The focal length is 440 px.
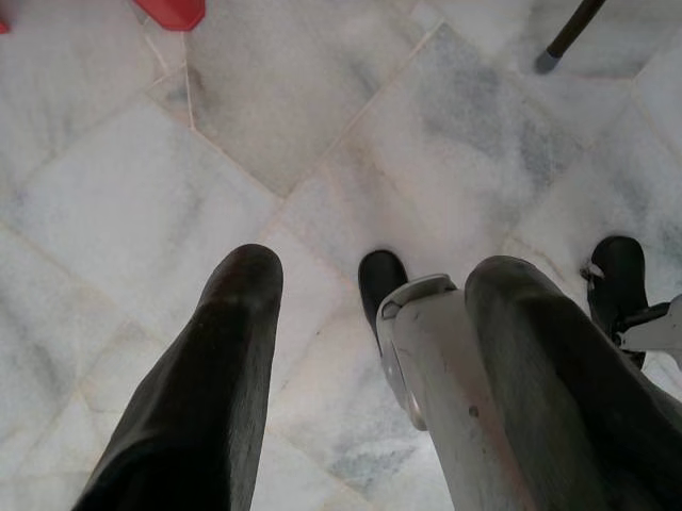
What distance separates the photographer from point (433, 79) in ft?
1.992

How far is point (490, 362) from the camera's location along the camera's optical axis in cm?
9.2

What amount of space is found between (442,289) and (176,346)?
282 millimetres

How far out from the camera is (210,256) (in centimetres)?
64.2

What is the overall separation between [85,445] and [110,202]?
38.6 centimetres

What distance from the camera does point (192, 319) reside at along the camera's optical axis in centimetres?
7.0

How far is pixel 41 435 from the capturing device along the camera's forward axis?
0.683m

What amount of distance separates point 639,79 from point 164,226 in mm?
709

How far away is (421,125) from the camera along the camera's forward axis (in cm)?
61.3

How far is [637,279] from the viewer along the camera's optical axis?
0.580 m

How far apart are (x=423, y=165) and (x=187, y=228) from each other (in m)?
0.358

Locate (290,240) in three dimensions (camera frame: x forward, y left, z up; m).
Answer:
(0.633, 0.076, 0.021)

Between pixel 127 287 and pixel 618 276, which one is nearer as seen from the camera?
pixel 618 276

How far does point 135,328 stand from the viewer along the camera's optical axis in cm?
65.7

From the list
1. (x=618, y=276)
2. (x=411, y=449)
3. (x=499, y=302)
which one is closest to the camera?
(x=499, y=302)

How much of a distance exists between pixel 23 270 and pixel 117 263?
5.93 inches

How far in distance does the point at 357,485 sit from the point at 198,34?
27.86 inches

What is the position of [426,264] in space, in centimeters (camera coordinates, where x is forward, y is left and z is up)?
(62.7, -12.3, -1.5)

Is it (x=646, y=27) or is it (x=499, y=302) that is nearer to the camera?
(x=499, y=302)

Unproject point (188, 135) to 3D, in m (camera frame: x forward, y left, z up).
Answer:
(0.629, 0.224, 0.173)

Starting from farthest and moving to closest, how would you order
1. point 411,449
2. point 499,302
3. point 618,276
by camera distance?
point 411,449
point 618,276
point 499,302

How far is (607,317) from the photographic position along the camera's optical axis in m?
0.571

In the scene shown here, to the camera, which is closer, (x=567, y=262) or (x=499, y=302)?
(x=499, y=302)
